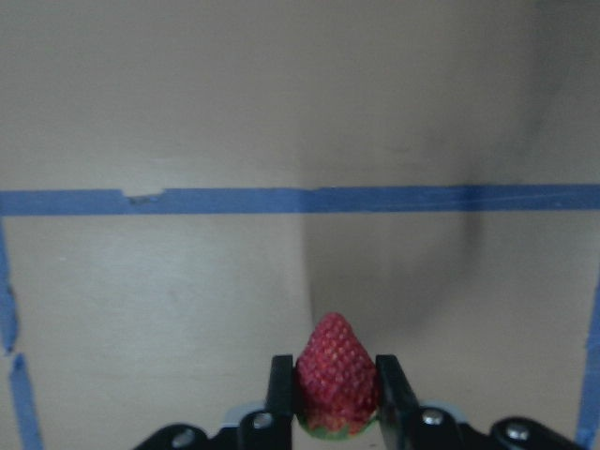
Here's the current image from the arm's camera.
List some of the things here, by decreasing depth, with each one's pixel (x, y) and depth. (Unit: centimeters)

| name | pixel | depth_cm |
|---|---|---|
| blue tape | [21, 384] | 18.5 |
| blue tape | [8, 321] | 17.9 |
| blue tape | [519, 197] | 16.6 |

